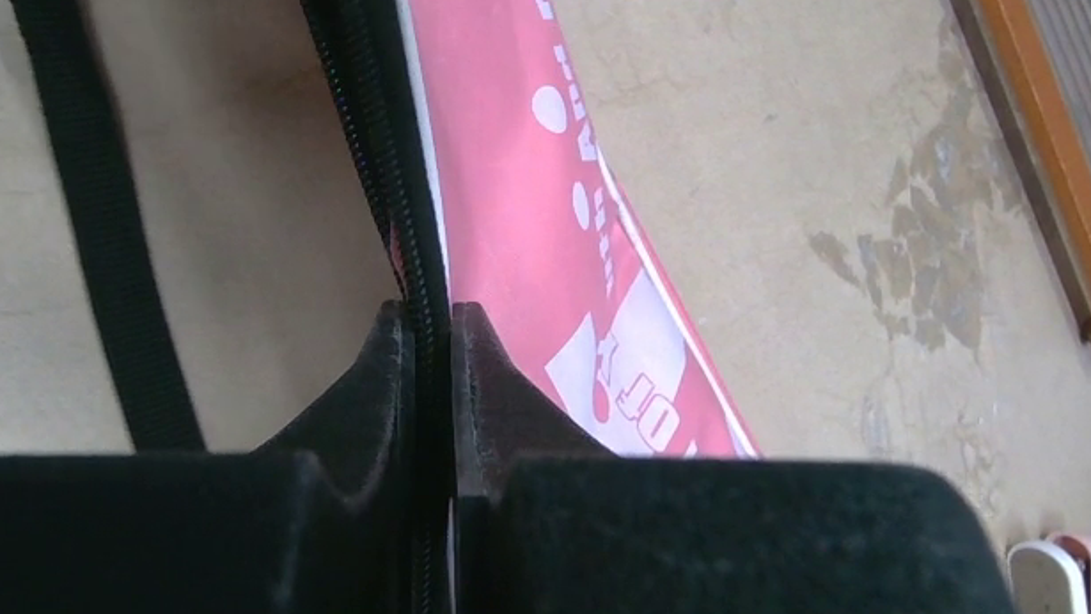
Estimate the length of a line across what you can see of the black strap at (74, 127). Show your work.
Actual size: about 1.8 cm
Opposite edges: (49, 134), (116, 116)
Apparent size = sqrt((116 - 49)^2 + (134 - 116)^2) = 69 px
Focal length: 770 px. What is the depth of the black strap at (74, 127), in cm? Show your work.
Distance = focal length * actual size / apparent size = 770 * 1.8 / 69 = 20.1 cm
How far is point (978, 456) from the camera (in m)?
0.352
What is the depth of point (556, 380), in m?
0.172
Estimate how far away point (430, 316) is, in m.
0.126
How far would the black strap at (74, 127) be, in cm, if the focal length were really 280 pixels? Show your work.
Distance = focal length * actual size / apparent size = 280 * 1.8 / 69 = 7.3 cm
